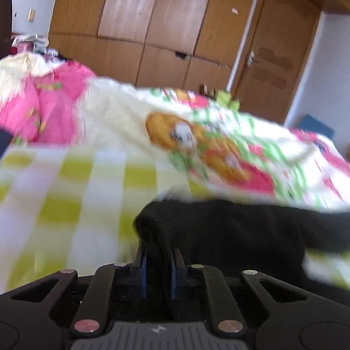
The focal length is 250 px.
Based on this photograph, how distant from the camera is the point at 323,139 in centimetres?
138.5

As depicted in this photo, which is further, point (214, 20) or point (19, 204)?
point (214, 20)

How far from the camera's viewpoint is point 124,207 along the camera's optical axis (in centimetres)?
33.6

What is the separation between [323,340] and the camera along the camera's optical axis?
0.045m

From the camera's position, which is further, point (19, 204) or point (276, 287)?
point (19, 204)

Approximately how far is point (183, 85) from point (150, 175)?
1.861m

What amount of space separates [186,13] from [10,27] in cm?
142.7

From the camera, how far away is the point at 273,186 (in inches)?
21.98

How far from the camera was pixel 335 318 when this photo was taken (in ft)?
0.175

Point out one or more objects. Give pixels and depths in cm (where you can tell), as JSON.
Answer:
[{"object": "yellow-checked sheet", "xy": [31, 205], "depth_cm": 27.8}, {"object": "cartoon quilt", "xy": [205, 139], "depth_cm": 64.4}, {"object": "black pants", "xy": [238, 227]}, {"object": "wooden wardrobe", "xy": [173, 27], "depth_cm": 180.5}]

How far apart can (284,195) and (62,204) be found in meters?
0.484

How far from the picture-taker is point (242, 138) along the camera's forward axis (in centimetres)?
85.3

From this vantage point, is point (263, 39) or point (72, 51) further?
point (263, 39)

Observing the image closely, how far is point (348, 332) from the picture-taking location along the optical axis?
4.6 cm

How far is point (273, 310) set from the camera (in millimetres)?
62

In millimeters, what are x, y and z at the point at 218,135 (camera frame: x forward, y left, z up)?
(686, -124, 112)

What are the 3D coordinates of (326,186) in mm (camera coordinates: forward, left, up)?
(690, -494, -26)

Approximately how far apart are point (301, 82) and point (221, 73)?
57.10 inches
